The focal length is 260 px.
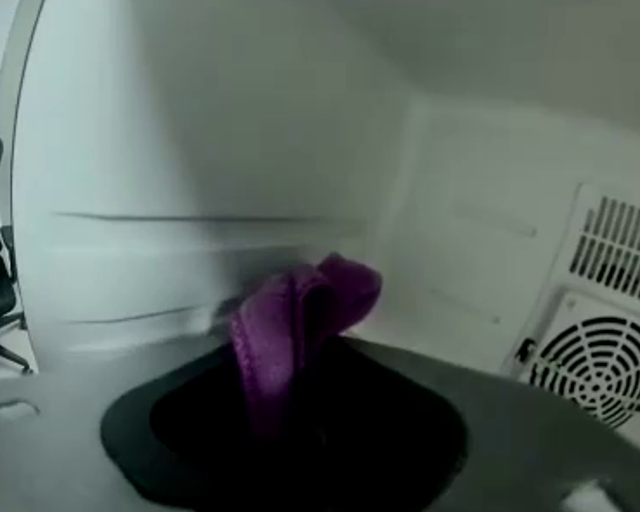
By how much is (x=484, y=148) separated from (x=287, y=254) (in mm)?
136

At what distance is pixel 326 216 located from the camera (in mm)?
144

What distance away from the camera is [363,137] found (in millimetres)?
137

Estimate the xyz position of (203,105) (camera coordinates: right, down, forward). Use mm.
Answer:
(-38, -49, 71)

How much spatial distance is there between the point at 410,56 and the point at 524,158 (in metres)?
0.090

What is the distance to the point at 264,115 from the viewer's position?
8.9 cm

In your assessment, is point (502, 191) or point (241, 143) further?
point (502, 191)

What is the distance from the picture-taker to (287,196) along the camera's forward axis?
117 mm

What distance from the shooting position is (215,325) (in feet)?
0.397

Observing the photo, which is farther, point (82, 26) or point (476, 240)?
point (476, 240)

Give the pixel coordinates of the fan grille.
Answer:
(597, 370)

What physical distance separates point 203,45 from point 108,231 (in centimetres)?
6.8

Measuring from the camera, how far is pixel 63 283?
6.5 centimetres

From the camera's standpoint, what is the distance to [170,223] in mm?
83

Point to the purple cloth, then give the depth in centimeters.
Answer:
(297, 309), 9.1 centimeters

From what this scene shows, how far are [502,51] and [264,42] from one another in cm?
10.1

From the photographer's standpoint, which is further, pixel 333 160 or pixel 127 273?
pixel 333 160

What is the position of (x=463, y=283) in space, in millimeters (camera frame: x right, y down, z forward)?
(94, 20, 166)

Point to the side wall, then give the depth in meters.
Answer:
[186,174], 0.079 meters

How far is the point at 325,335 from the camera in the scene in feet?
0.332
